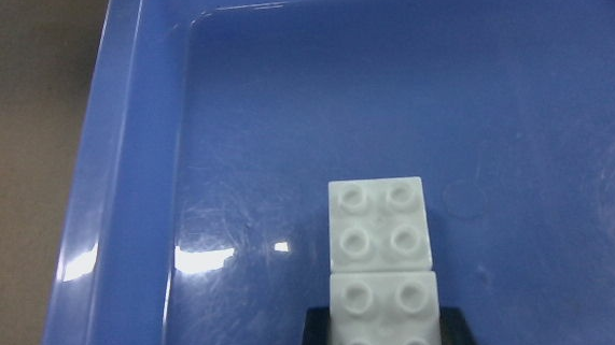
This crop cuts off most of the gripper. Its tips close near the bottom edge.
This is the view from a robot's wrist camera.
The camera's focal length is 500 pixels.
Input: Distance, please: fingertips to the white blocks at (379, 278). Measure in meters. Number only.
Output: 0.023
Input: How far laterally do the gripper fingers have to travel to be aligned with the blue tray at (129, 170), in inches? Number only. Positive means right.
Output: -3.5
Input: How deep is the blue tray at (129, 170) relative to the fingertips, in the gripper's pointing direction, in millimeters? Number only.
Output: 22
